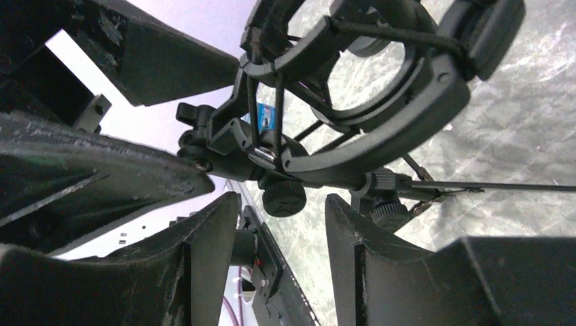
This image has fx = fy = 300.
Point (110, 79) is at a depth of 0.165 meters.
The image puts point (310, 15) at a depth of 0.516 meters.
Point (538, 235) lies at roughly 0.176 meters from the camera.
The camera's distance to point (135, 31) comes out to 0.144 meters.
Between point (31, 219) and point (45, 67), the one closer to the camera is point (31, 219).
Point (18, 240) lies at roughly 0.111 meters from the camera.
Point (110, 79) lies at a distance from point (135, 31) of about 0.038 meters.
